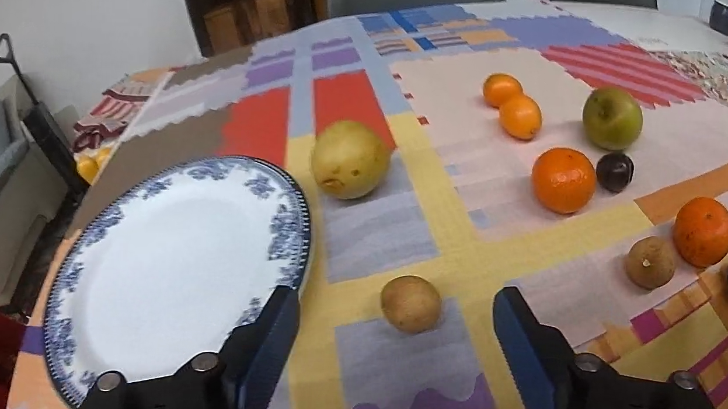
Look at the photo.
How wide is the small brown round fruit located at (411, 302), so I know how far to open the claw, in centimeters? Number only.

2.6

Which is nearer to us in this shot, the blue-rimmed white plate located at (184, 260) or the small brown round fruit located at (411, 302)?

small brown round fruit

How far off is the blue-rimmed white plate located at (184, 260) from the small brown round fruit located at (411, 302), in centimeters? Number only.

14.9

